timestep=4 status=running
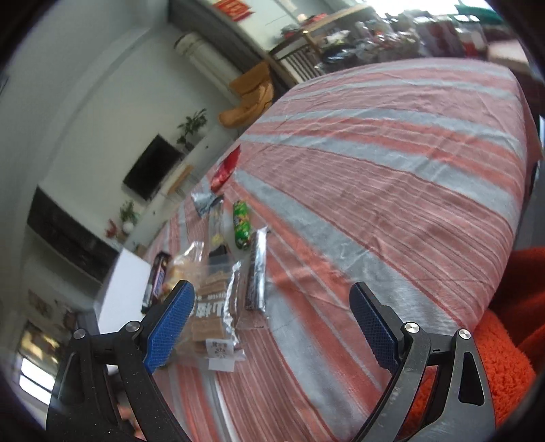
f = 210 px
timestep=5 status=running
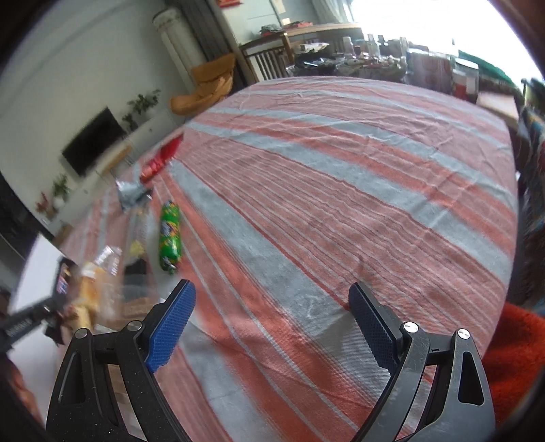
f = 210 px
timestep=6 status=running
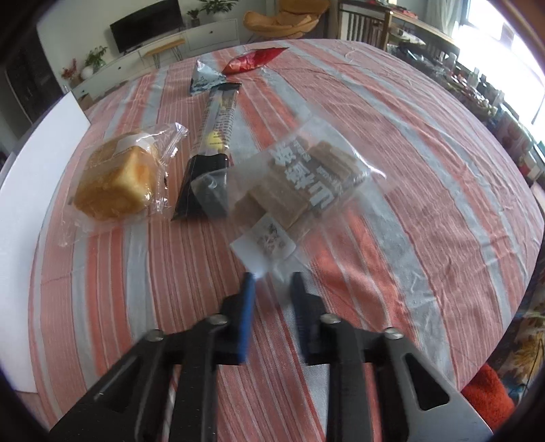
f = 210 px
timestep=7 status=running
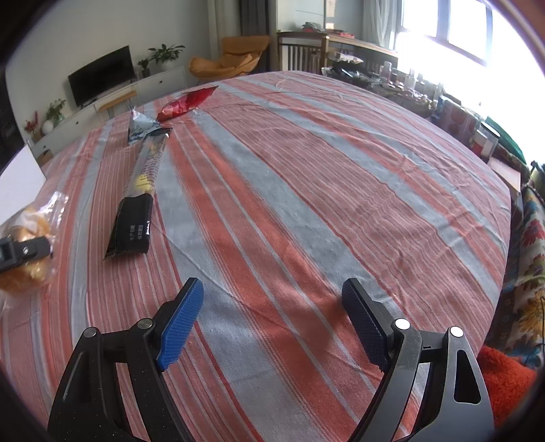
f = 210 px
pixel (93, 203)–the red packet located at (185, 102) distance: 9.5 inches
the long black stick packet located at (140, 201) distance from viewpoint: 6.2 inches
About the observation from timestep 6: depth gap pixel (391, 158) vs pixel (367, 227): 1.3 inches
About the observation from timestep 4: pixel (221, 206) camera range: 15.1 inches
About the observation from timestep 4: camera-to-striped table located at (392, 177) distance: 6.8 inches
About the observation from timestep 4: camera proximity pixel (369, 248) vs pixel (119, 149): pixel (369, 248)
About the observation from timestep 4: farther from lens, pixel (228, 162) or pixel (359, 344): pixel (228, 162)
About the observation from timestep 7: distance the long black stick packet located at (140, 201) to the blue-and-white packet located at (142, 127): 7.4 inches
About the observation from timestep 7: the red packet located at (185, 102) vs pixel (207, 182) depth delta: 4.9 inches
